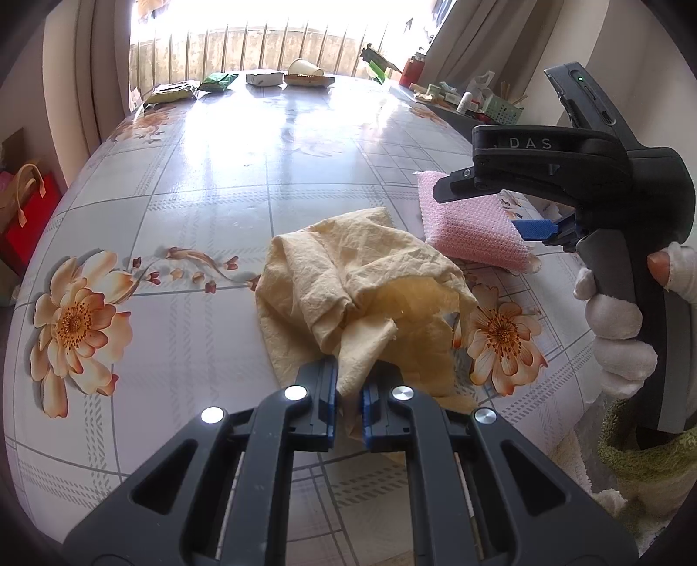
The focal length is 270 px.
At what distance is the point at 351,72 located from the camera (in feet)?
5.608

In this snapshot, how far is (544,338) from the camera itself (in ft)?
0.544

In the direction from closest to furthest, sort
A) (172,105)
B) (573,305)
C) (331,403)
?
(331,403) → (573,305) → (172,105)

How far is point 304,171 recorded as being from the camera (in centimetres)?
22.1

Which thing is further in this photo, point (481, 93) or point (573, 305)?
point (481, 93)

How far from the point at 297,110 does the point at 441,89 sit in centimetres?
98.8

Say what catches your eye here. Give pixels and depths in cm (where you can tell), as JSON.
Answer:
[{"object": "white box", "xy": [264, 77], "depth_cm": 36.4}, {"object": "flowered table", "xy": [196, 196], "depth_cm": 17.5}, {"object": "red bag", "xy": [31, 218]}, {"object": "flat cardboard box", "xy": [309, 79], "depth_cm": 39.6}, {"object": "pink mesh sponge", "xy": [471, 227]}, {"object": "crumpled yellow cloth", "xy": [349, 279], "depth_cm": 11.2}]

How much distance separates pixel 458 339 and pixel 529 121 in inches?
56.40

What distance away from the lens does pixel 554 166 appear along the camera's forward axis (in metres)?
0.095

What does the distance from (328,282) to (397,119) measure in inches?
15.11

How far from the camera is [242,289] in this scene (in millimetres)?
139

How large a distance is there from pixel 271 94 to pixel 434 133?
0.911 ft

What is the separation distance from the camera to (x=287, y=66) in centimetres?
155.3

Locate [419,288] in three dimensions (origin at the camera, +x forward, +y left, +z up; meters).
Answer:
(0.111, -0.029, -0.005)

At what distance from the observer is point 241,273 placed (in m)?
0.145

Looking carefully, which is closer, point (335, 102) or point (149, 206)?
point (149, 206)

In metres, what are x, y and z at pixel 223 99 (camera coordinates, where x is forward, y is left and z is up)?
(0.316, 0.199, 0.277)

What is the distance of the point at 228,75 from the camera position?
0.351 metres
